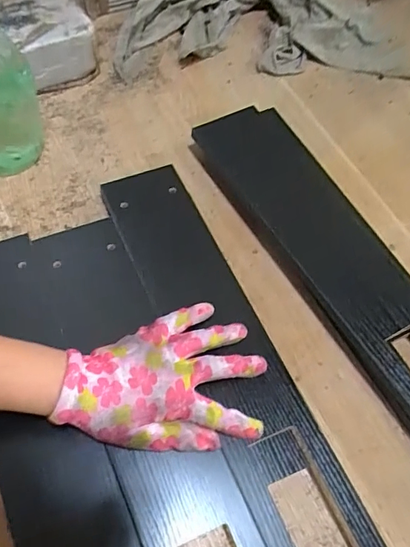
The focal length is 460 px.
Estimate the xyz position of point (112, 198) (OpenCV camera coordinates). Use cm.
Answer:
(-9.7, -7.7, 47.8)

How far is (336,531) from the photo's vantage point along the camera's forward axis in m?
0.38

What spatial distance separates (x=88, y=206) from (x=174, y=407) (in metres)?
0.26

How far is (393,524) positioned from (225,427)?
0.537 ft

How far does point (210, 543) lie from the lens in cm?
35.7

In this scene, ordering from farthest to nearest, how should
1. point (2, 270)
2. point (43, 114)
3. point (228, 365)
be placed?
point (43, 114) > point (2, 270) > point (228, 365)

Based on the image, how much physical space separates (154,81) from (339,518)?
531 millimetres

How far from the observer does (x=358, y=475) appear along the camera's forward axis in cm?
39.7

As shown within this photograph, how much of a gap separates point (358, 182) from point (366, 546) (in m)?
0.39

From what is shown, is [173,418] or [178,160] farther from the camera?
[178,160]

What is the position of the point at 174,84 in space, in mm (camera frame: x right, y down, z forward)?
(-41, -241, 607)

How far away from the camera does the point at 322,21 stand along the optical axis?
2.095 ft

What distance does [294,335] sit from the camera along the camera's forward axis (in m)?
0.46

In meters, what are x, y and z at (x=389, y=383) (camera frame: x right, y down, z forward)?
(0.164, 0.100, 0.420)

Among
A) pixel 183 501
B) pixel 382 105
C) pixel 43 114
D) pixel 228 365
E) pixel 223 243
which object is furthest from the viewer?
pixel 382 105

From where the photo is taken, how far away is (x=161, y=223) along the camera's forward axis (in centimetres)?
48.6

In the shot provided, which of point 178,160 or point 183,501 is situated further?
point 178,160

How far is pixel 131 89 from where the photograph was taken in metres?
0.59

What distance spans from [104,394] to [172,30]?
51.8cm

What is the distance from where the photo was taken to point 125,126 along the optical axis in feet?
1.86

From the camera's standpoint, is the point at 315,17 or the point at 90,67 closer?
the point at 90,67

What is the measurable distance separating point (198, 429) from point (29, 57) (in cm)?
45.0

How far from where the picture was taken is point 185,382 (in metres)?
0.37
